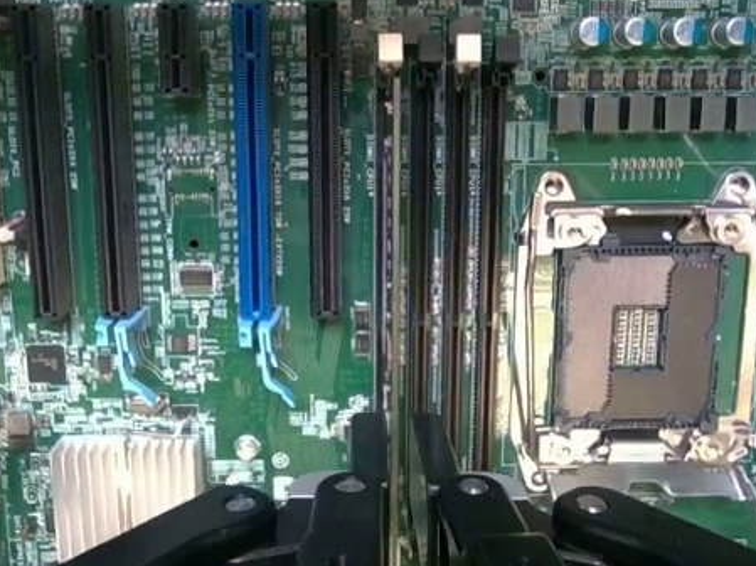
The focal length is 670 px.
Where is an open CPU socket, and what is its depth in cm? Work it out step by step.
Position in the image: (640, 331)
Opposite edges: (629, 465), (638, 204)
Span in pixels = √((638 - 629)² + (465 - 204)²) = 261 px
Real span ≈ 8.2 cm
Depth = focal length · real span / span in pixels = 670 · 8.2 / 261 = 21.0 cm
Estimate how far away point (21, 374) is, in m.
0.206
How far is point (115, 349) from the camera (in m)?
0.205
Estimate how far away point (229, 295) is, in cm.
20.2
